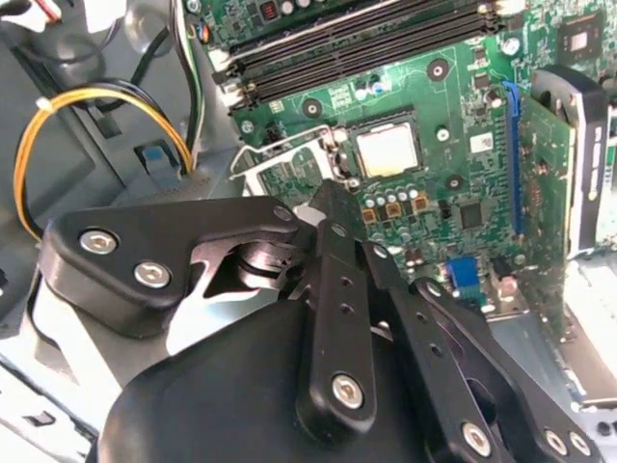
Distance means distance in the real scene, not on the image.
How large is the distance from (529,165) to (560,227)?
4.1 centimetres

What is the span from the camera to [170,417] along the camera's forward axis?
0.055 m

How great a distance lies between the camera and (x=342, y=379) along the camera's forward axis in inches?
2.63

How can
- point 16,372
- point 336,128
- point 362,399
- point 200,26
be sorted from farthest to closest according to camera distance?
point 336,128 → point 200,26 → point 16,372 → point 362,399

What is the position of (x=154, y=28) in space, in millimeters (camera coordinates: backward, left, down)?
(-223, 90, -118)

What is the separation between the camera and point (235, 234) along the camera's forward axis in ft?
0.329

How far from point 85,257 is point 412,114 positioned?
202mm

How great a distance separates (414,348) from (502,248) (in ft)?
0.765

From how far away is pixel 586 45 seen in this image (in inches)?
7.85

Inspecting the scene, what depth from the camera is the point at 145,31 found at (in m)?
0.225

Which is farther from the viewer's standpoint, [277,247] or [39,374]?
[39,374]

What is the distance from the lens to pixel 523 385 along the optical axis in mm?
94

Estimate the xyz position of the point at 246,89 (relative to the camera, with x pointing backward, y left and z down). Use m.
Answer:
(-0.220, 0.035, -0.080)

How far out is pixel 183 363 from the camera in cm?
6.4

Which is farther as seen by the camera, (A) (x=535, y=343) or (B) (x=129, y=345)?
(A) (x=535, y=343)

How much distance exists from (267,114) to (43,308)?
0.611 feet

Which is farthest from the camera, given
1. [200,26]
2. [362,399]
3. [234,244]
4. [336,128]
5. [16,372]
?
[336,128]

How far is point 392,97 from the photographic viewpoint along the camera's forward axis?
0.740 ft

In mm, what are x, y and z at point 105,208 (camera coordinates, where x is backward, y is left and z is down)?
(-81, 43, -4)

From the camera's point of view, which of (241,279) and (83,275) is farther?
(241,279)

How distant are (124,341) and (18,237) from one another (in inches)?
6.97

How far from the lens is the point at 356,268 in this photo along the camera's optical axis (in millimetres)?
105

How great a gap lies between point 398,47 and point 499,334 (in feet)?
0.629
